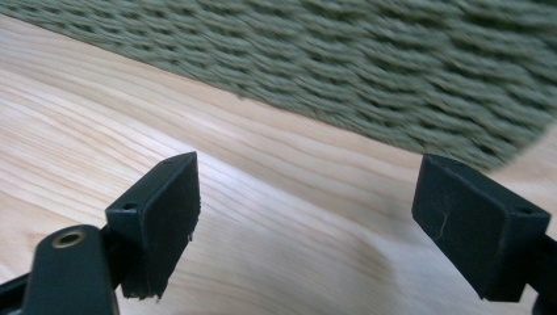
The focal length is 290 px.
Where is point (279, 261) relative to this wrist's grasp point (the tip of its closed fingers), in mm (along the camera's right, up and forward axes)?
(-8, -34, 3)

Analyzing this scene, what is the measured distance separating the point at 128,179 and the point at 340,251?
4.16 inches

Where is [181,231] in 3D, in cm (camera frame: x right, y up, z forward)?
(-2.7, -2.1, 8.0)

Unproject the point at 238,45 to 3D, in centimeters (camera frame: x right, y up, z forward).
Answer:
(-1.9, 5.6, 14.2)

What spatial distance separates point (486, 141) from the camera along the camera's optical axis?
0.12 meters

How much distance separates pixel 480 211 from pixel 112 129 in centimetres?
17.0

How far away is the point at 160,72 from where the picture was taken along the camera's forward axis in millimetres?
184

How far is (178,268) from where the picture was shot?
115 mm

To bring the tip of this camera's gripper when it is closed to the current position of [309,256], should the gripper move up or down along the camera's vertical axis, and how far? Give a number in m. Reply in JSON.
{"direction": "down", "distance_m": 0.032}

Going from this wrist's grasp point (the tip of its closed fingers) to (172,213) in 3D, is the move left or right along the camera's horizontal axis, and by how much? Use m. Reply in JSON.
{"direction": "left", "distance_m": 0.037}

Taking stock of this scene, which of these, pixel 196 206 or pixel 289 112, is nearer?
pixel 196 206

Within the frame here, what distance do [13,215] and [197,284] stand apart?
9.5 centimetres

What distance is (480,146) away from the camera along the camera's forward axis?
0.403 ft

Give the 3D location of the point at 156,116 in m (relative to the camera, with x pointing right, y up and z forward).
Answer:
(-0.069, 0.024, 0.163)

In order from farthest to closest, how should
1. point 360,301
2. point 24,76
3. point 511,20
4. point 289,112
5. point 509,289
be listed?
point 24,76
point 289,112
point 360,301
point 511,20
point 509,289

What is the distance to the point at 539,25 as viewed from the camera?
0.08 metres

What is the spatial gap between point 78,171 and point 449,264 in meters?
0.17

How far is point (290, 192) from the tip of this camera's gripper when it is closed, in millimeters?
22

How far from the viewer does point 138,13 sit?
15.9 cm

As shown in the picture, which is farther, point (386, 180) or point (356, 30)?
point (386, 180)

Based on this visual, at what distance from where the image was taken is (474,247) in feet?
0.23

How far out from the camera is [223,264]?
0.12 meters

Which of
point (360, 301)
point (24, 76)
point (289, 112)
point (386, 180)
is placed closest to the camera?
point (360, 301)

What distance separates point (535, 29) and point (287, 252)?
0.11 m

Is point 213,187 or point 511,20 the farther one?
point 213,187

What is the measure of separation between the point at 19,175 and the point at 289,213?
0.14 meters

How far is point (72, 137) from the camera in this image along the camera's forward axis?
156 millimetres
